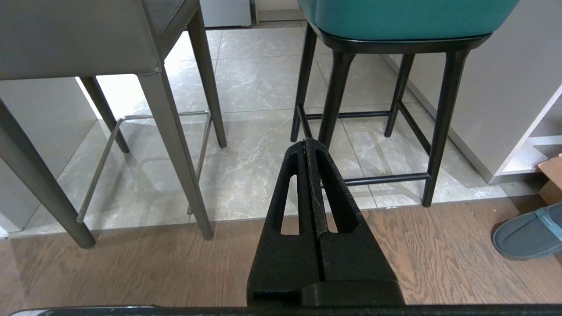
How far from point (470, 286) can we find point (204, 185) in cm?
86.7

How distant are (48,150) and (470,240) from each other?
4.777ft

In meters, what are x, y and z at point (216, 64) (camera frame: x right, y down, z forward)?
(-0.407, -0.574, 1.739)

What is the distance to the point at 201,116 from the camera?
4.374 ft

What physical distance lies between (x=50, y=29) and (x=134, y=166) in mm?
733

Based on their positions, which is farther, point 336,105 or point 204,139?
point 204,139

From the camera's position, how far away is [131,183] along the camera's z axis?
1.027 meters

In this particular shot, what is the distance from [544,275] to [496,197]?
0.270m

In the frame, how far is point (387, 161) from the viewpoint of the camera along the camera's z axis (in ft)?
3.635

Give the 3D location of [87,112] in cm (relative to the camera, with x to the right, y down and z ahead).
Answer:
(-87.5, -20.3, 125.9)

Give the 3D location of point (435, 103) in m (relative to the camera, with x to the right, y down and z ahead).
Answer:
(0.646, -0.226, 1.185)

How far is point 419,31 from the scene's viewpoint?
52.8cm

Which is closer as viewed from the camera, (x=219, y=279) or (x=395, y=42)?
(x=395, y=42)

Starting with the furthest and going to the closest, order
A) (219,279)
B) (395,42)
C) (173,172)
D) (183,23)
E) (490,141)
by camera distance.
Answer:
(173,172) > (490,141) > (219,279) > (183,23) > (395,42)

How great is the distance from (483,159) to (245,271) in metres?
0.854

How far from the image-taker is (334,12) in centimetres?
52.5

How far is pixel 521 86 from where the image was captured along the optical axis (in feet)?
2.575

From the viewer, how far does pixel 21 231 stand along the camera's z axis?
0.878m

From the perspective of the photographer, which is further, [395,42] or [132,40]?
[395,42]

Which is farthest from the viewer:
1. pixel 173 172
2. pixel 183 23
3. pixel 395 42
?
pixel 173 172

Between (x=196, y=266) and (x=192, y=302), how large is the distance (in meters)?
0.096

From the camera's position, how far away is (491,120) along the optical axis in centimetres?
89.9

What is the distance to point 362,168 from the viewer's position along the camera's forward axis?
1077 millimetres
